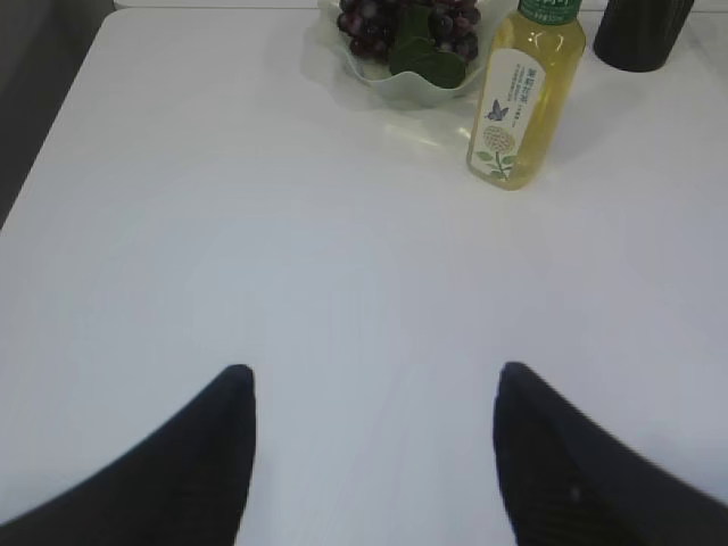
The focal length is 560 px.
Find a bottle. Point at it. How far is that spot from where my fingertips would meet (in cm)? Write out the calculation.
Where the fingertips would meet: pixel (374, 402), depth ≈ 12.0 cm
Bottle: pixel (539, 42), depth ≈ 36.7 cm
Forward = object depth − fingertip depth = 36.7 − 12.0 = 24.7 cm
Right of the fingertips ≈ 11.2 cm
Down from the fingertips ≈ -17.0 cm
Total distance = √(forward² + right² + down²) = √(24.7² + 11.2² + (-17.0)²) = 32.0 cm
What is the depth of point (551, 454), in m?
0.09
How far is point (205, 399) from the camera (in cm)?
10.0
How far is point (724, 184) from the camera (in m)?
0.48
